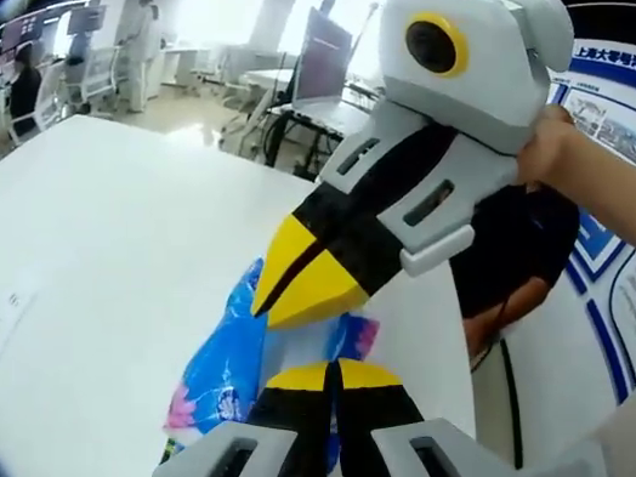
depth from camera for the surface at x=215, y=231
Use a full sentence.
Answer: Measured from the camera, the surface at x=215, y=231 is 13 inches away.
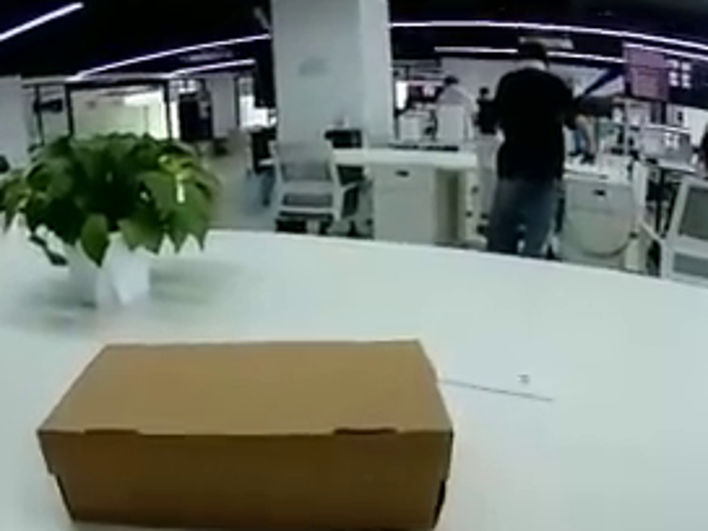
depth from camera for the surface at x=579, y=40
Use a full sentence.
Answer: Measured from the camera, the surface at x=579, y=40 is 223 inches away.
